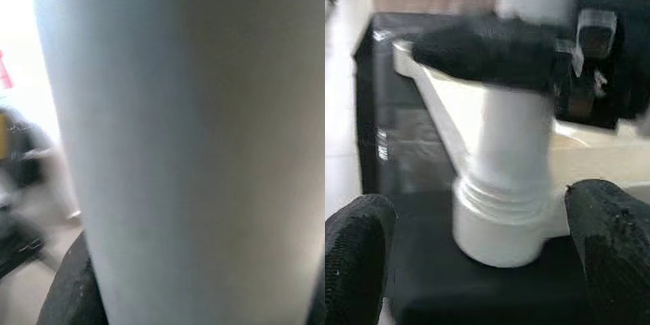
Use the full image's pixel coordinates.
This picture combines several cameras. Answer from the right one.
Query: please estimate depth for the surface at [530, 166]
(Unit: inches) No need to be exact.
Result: 8
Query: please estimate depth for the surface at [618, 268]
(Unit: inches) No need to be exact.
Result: 3
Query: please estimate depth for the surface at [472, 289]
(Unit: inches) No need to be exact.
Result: 8
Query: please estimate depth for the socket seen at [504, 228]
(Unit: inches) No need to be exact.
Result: 8
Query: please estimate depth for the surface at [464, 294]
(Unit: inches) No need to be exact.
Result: 8
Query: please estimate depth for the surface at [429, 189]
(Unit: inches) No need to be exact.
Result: 11
